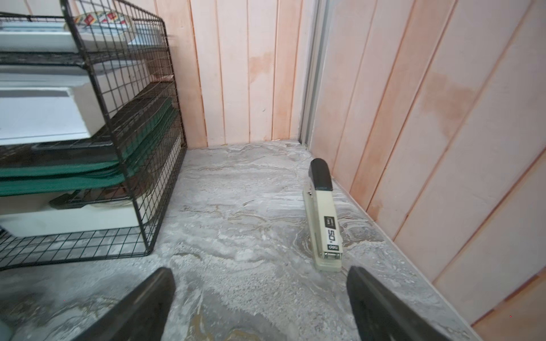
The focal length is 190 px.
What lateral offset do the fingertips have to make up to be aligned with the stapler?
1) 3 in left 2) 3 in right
2
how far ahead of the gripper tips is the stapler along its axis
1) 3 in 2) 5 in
2
